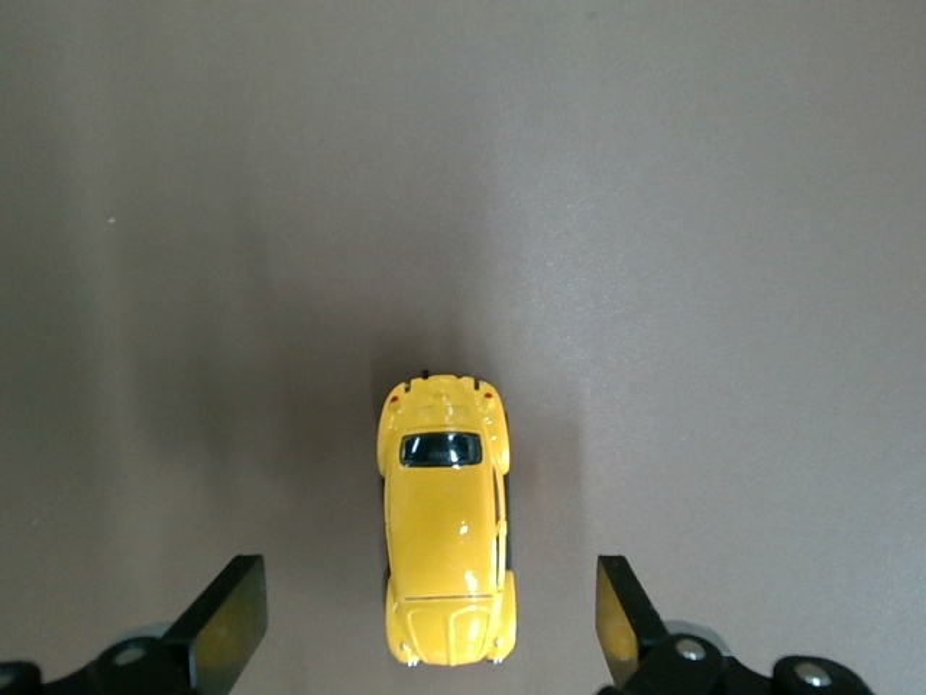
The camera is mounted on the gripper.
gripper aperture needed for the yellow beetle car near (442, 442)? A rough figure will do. Looks like 4 centimetres.
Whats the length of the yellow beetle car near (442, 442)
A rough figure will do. About 10 centimetres.
